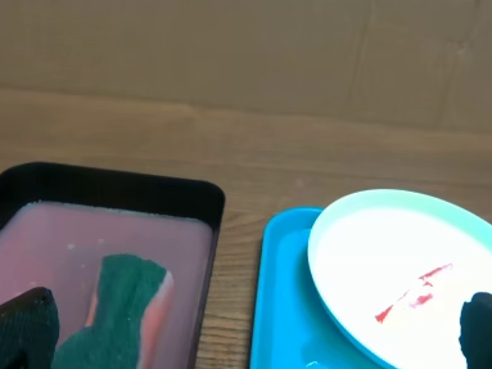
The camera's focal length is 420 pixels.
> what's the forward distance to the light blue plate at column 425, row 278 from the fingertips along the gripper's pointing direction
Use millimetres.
The forward offset of the light blue plate at column 425, row 278 from the gripper's fingertips along the gripper's pointing direction is 187 millimeters.
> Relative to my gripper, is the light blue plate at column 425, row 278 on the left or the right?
To grasp the light blue plate at column 425, row 278, the jaws have to slide right.
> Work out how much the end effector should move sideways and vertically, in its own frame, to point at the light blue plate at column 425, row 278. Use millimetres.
Aligning the claw with the light blue plate at column 425, row 278 in the gripper's frame takes 132 millimeters to the right and 156 millimeters down.
